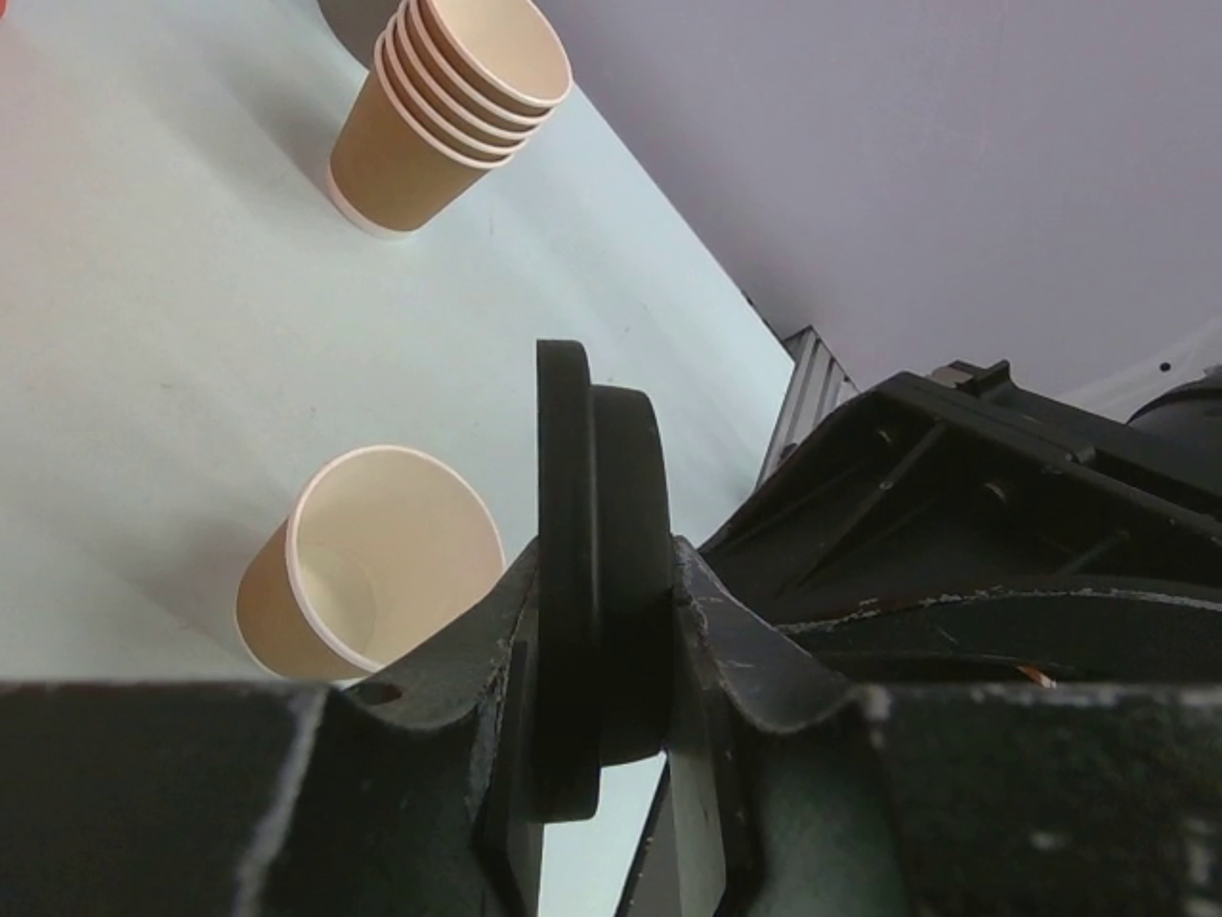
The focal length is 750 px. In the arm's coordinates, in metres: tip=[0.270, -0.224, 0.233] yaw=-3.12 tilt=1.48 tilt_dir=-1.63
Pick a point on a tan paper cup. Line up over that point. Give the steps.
Tan paper cup: at (384, 553)
Spot straight below the gripper: (227, 742)
Offset right in the image ≈ 0.038 m
Offset up in the image ≈ 0.084 m
Image right, in the arm's axes = (cos(yaw), sin(yaw)) = (cos(-3.12), sin(-3.12)) = (-1.000, -0.022)
Image up, in the arm's axes = (-sin(yaw), cos(yaw)) = (0.022, -1.000)
Move = offset right · image right + offset up · image up = 0.038 · (-1.000, -0.022) + 0.084 · (0.022, -1.000) = (-0.036, -0.085) m
Target = tip + move = (0.270, -0.224) + (-0.036, -0.085) = (0.234, -0.309) m
Length of the move = √((-0.036)² + (-0.085)²) = 0.092 m
Lined up before the move (within 0.02 m)? 0.092 ≥ 0.02, so no
